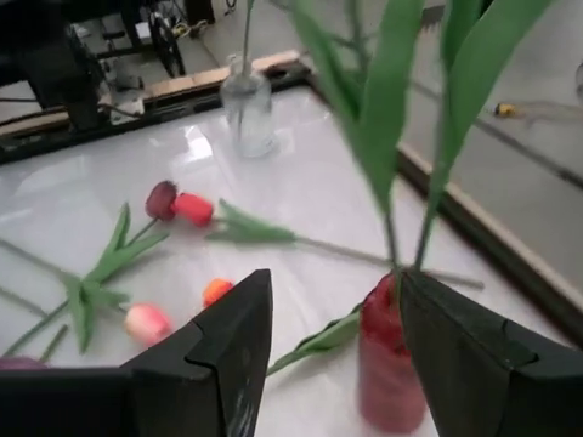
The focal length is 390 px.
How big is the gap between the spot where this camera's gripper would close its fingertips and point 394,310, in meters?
0.108

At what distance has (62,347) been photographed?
352 millimetres

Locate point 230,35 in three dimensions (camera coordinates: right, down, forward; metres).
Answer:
(-0.560, -1.673, 3.599)

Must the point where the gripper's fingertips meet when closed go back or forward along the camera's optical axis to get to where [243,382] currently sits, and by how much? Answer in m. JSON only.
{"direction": "back", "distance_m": 0.036}

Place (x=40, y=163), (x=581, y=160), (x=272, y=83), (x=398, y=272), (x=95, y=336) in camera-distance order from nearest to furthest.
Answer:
(x=398, y=272), (x=95, y=336), (x=40, y=163), (x=272, y=83), (x=581, y=160)

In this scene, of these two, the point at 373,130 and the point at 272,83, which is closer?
the point at 373,130

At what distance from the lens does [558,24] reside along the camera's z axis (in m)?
3.058

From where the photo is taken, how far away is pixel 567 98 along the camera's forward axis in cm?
223.5

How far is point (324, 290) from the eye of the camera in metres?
0.372

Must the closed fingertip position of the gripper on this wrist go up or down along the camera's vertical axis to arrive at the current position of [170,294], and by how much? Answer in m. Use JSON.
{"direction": "down", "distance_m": 0.056}

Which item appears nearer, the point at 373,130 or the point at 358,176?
the point at 373,130

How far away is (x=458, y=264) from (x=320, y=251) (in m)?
0.137

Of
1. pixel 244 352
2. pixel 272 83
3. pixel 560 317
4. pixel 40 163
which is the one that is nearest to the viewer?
pixel 244 352

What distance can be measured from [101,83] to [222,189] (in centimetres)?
28.5

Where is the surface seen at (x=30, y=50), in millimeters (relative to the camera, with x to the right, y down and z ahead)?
(-339, -219, 514)

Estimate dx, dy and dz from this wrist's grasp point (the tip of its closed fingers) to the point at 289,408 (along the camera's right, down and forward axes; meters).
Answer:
(-0.014, 0.124, 0.185)

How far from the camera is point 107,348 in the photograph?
1.140 ft

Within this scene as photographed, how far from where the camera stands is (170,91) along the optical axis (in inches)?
28.45

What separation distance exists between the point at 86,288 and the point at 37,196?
0.241m

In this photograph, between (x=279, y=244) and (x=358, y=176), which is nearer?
(x=279, y=244)

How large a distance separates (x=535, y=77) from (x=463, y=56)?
9.488 feet

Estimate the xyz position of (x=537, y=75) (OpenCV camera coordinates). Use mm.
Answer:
(1586, -920, 2480)

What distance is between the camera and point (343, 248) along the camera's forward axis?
41.0 centimetres

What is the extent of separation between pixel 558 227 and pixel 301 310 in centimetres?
156.1

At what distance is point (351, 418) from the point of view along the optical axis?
0.931 ft

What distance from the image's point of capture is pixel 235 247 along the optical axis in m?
0.427

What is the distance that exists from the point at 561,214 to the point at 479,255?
1.498 meters
